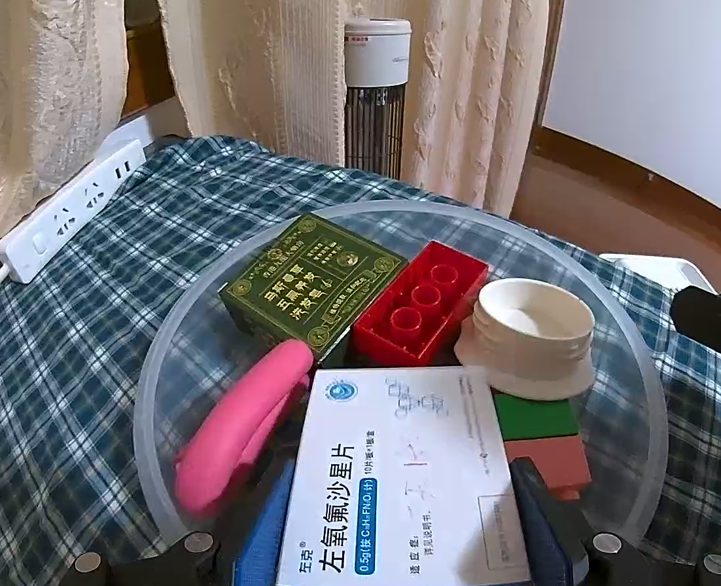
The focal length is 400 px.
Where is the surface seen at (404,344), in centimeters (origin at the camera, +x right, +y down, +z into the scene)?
(1.8, 2.1, 16.1)

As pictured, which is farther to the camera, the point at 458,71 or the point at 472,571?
the point at 458,71

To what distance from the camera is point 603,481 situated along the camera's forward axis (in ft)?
0.449

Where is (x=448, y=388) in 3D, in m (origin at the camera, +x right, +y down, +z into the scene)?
(0.030, 0.032, 0.131)

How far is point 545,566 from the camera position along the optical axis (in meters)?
0.066

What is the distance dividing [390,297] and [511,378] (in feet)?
0.205

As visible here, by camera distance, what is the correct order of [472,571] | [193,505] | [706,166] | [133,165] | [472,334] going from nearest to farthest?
[472,571], [193,505], [472,334], [133,165], [706,166]

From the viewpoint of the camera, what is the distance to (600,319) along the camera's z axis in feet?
0.584

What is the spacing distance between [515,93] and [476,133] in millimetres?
222

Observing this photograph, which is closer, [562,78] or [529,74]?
[529,74]

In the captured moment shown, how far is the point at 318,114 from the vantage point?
476 mm

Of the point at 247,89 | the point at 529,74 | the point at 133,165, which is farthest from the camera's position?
the point at 529,74

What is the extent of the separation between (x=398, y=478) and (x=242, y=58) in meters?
0.508

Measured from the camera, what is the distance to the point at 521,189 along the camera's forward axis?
1.849m

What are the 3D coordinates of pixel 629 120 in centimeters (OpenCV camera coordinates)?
(145.9, -105.6, 176.5)

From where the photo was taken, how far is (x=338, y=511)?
9.3 cm

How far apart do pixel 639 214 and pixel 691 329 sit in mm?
2170

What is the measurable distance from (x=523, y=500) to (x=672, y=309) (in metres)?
0.092

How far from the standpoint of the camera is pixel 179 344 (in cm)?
16.9

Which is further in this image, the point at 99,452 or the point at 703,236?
the point at 703,236

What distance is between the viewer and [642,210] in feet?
5.828

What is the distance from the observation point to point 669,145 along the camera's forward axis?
168.7cm

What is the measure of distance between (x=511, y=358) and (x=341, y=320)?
0.070 m
